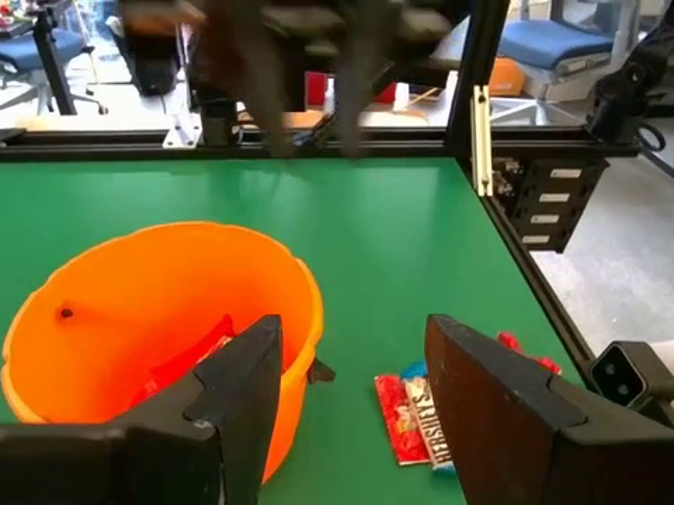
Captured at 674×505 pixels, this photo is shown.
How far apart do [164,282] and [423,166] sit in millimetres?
457

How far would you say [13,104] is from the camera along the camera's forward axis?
8.529 feet

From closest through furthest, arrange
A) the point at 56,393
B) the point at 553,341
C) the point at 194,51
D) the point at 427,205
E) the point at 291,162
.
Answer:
the point at 194,51 < the point at 56,393 < the point at 553,341 < the point at 427,205 < the point at 291,162

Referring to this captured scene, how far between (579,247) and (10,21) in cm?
232.1

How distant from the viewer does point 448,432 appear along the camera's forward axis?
9.0 centimetres

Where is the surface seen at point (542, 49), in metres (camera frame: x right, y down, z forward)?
(0.991, -0.985, 2.293)

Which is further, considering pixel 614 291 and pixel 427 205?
pixel 614 291

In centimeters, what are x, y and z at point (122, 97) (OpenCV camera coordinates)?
(-145.3, -105.4, 296.5)

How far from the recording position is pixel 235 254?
32.8cm

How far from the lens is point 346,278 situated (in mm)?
488

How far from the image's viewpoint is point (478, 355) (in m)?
0.081

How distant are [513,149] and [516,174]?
45mm

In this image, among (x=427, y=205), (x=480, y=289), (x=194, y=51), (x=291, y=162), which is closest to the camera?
(x=194, y=51)

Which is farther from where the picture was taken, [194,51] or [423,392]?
[423,392]

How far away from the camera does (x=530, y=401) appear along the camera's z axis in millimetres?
65

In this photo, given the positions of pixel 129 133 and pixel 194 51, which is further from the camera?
pixel 129 133

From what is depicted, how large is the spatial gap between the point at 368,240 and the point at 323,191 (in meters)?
0.117

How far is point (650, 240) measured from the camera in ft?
6.452

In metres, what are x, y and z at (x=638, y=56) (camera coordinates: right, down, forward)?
(0.402, -0.263, 0.645)

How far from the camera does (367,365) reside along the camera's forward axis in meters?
0.402

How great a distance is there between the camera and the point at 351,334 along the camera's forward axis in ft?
1.403

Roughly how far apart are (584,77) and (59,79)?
2.595m

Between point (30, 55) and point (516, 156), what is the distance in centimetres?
250.6
